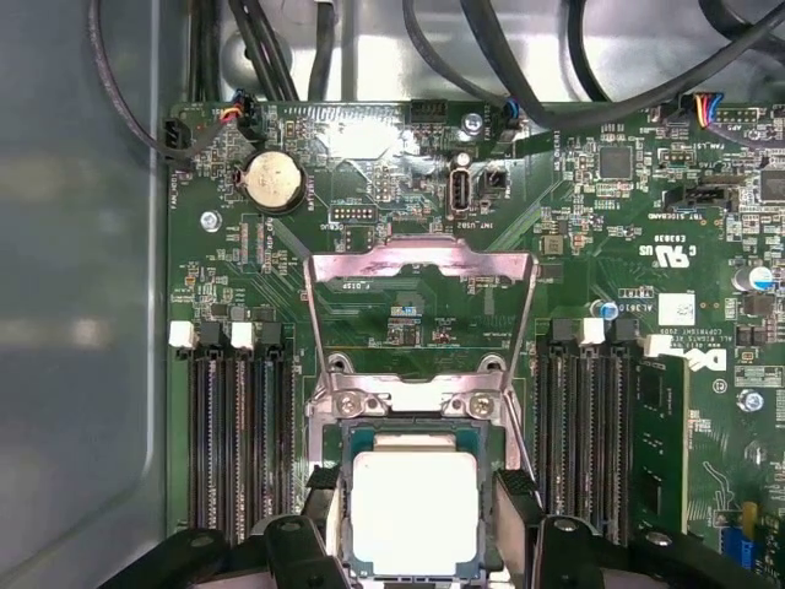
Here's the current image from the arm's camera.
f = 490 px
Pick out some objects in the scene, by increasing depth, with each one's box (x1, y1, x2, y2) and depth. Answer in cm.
silver screw: [645, 531, 672, 547], 9.9 cm
silver screw: [554, 519, 578, 533], 10.2 cm
black cable: [402, 0, 507, 107], 12.8 cm
black USB port: [449, 168, 471, 211], 16.6 cm
silver cylindrical capacitor: [732, 265, 774, 292], 16.8 cm
black cable: [461, 0, 785, 131], 16.8 cm
silver screw: [469, 394, 494, 417], 17.0 cm
metal CPU socket bracket: [304, 236, 537, 474], 17.0 cm
silver screw: [738, 389, 764, 412], 17.3 cm
green motherboard: [168, 101, 785, 579], 17.5 cm
silver screw: [461, 113, 483, 136], 17.5 cm
silver screw: [200, 211, 222, 233], 17.6 cm
black cable: [567, 0, 610, 102], 17.9 cm
black cable: [244, 0, 299, 102], 18.5 cm
black cable: [228, 0, 283, 101], 18.6 cm
black cable: [186, 0, 202, 102], 18.9 cm
black cable: [308, 2, 335, 101], 19.1 cm
black cable: [200, 0, 221, 102], 19.2 cm

